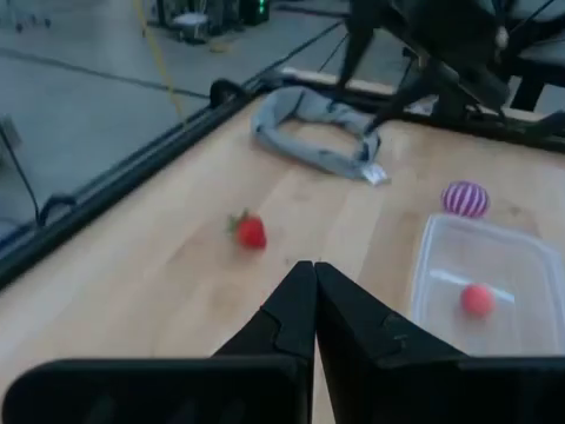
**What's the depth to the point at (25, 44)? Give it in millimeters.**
Depth: 3920 millimeters.

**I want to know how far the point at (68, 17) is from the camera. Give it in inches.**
About 191 inches.

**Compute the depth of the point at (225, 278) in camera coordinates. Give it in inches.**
It's about 15 inches away.

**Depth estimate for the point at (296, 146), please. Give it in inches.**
Estimated at 22 inches.

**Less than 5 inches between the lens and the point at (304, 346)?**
Yes.

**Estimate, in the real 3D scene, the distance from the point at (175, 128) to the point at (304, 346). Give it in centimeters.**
Straight line: 268 centimeters.

